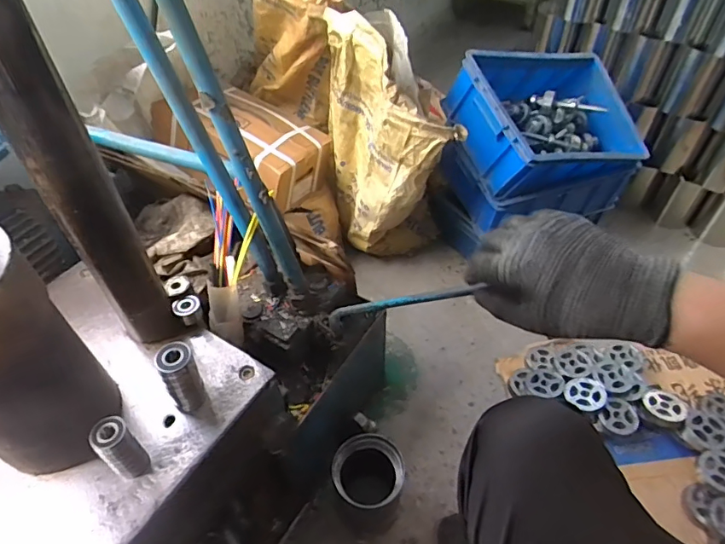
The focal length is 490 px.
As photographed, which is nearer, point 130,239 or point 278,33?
point 130,239

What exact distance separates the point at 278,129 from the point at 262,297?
51.8 centimetres

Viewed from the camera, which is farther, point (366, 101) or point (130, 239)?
point (366, 101)

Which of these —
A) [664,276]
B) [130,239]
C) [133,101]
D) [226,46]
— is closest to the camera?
[664,276]

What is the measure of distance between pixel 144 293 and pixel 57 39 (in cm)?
73.2

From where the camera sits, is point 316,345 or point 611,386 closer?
point 316,345

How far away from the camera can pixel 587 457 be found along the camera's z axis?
1.657 feet

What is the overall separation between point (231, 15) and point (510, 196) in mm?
931

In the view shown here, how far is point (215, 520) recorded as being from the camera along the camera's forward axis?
2.771 ft

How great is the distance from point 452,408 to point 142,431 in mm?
692

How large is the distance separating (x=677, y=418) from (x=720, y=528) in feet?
0.64

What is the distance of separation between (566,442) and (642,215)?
1.30m

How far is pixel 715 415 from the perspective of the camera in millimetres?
991

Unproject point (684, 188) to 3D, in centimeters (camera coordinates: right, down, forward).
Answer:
(94.4, -24.4, 143.6)

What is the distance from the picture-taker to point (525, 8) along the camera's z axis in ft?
7.91

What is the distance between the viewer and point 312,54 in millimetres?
1121

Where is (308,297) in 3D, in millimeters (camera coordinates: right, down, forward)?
(-87, 41, 790)

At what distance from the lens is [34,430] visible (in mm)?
484

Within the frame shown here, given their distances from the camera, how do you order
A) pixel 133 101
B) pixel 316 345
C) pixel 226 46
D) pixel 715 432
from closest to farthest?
1. pixel 316 345
2. pixel 715 432
3. pixel 133 101
4. pixel 226 46

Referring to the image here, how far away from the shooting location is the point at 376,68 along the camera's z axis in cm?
99.2

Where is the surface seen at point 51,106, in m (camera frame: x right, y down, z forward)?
(-0.268, -0.143, 0.422)

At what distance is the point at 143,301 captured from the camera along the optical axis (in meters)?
0.61

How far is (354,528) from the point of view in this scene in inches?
36.49
